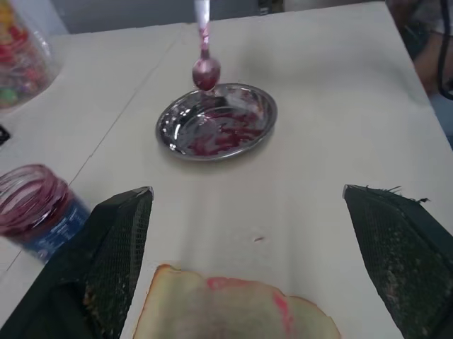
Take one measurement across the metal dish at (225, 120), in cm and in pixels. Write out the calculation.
Physical size ~ 13.6 cm
Edges: (157, 137), (276, 108)
Size in pixels = sqrt((276 - 157)**2 + (137 - 108)**2) = 122 px
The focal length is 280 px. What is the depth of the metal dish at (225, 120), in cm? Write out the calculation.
Distance = focal length * physical size / size in pixels = 280 * 13.6 / 122 = 31.2 cm
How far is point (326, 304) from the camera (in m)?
0.190
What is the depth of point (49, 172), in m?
0.214
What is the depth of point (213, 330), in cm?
18.2
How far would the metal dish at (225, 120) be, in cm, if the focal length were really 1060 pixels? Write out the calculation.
Distance = focal length * physical size / size in pixels = 1060 * 13.6 / 122 = 118.2 cm
